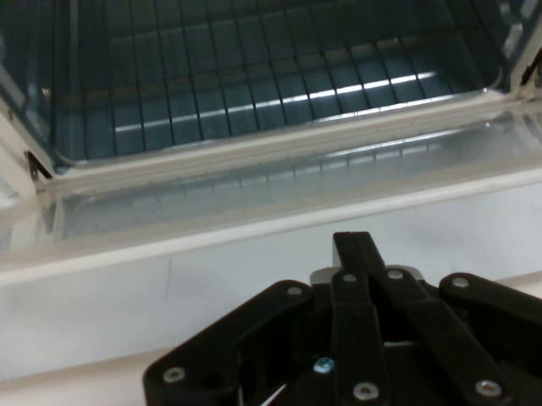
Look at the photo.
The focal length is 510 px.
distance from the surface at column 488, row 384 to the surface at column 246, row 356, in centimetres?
5.4
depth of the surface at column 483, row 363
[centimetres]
10.1
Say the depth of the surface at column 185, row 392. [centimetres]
10.1
